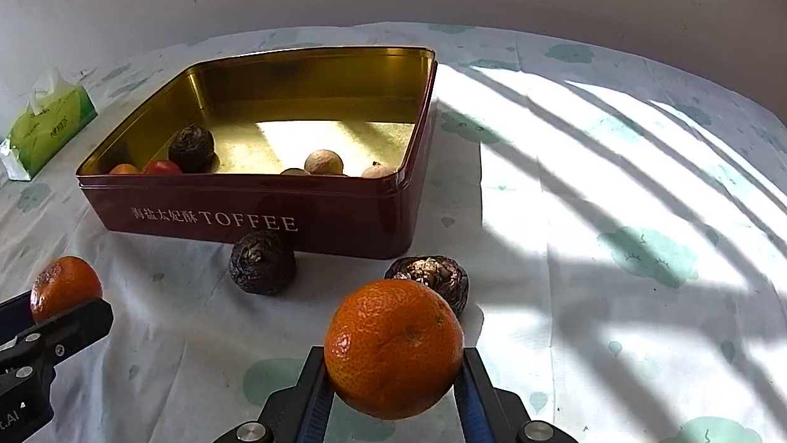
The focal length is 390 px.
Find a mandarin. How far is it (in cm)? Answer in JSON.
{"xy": [394, 336], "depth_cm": 9.9}
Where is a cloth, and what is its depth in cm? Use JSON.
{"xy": [673, 282], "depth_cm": 17.7}
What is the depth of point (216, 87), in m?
0.321
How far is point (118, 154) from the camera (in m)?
0.240
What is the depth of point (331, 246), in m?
0.198
